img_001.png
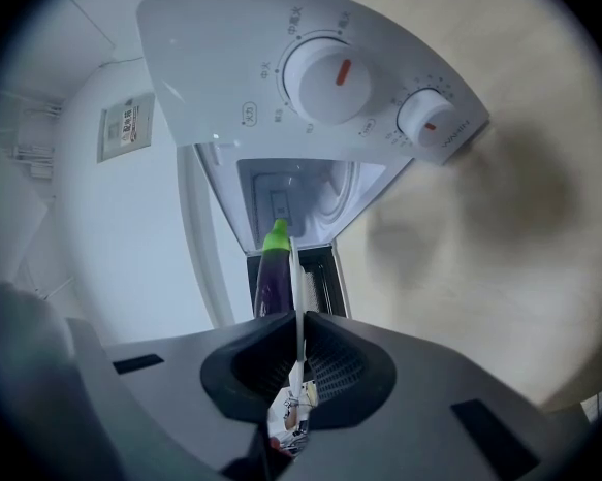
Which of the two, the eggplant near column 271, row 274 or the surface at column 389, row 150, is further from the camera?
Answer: The eggplant near column 271, row 274.
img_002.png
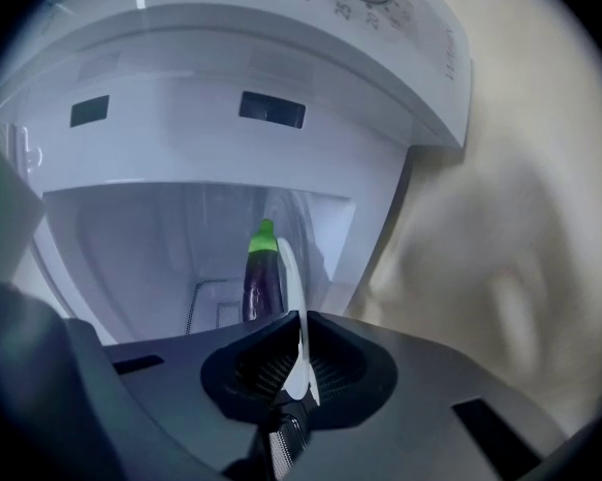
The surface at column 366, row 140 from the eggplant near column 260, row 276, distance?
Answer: 13.3 cm.
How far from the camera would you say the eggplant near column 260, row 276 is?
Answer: 14.2 cm.
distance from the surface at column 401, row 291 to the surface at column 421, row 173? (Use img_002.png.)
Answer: 8.7 cm.
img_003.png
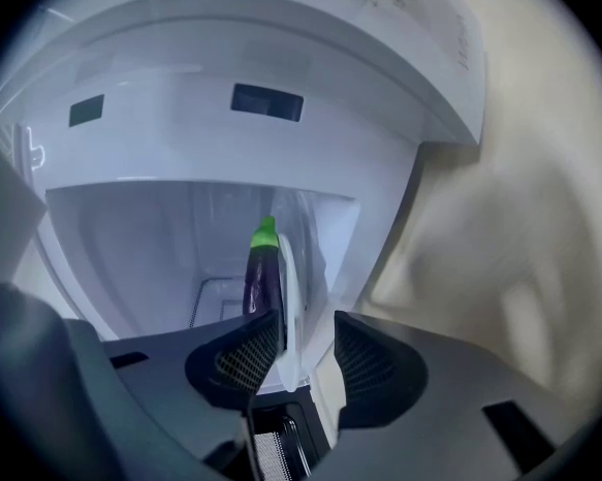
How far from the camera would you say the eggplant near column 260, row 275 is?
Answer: 13.1 cm.
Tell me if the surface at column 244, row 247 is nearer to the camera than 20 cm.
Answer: Nope.
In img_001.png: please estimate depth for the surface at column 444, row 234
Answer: 15.3 cm.
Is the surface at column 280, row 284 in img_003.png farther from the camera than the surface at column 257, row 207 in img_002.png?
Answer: Nope.
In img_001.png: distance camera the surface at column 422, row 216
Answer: 18.0 cm.
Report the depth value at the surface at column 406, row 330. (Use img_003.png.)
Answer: 6.2 cm.
